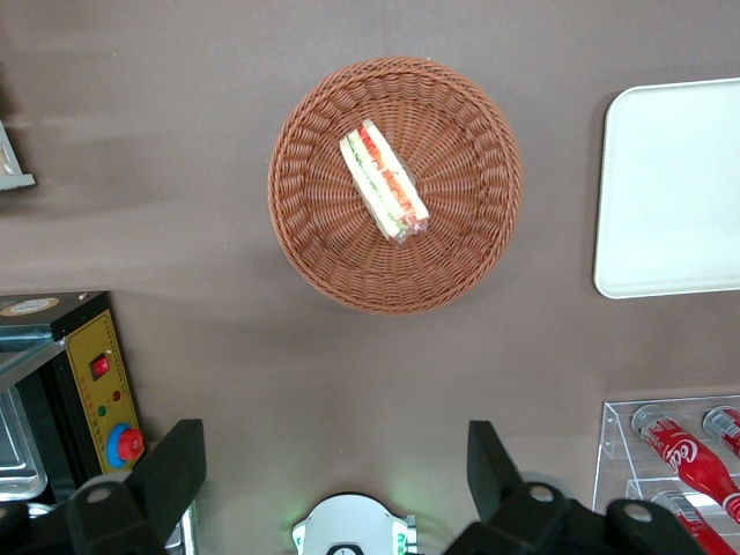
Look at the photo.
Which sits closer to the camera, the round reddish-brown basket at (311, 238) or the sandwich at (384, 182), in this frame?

The sandwich is closer.

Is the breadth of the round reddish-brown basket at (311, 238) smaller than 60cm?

yes

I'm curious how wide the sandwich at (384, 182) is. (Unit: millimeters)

53mm

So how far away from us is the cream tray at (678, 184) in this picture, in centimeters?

Maybe 56.4cm.

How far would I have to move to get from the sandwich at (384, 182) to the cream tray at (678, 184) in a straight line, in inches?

They're about 15.2in apart.

